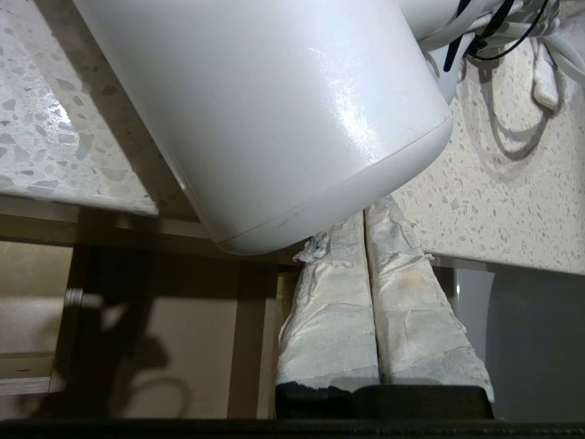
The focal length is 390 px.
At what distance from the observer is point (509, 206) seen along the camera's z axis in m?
0.207

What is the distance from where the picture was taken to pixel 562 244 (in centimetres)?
22.9

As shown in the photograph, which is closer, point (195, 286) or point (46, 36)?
point (46, 36)

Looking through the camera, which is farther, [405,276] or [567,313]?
[567,313]

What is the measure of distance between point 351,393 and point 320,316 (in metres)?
0.017

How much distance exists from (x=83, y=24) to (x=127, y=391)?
0.656 metres

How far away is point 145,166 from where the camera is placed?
11.8cm

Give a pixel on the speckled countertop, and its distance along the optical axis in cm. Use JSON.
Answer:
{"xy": [544, 200], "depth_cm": 22.6}

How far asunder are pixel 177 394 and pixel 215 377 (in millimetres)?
68

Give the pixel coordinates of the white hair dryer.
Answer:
[275, 110]

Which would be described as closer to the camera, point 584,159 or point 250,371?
point 584,159

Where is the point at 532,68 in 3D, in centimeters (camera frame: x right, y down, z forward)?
(15.6, -9.8, 24.2)

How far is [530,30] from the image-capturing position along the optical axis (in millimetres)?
181

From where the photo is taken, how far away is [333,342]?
7.7 centimetres

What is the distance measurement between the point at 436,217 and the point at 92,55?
144 mm

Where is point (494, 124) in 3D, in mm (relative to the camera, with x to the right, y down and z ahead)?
(113, -53, 211)

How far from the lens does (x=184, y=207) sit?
0.399 ft

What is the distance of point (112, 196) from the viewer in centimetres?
11.3

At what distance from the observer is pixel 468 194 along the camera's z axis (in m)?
0.190
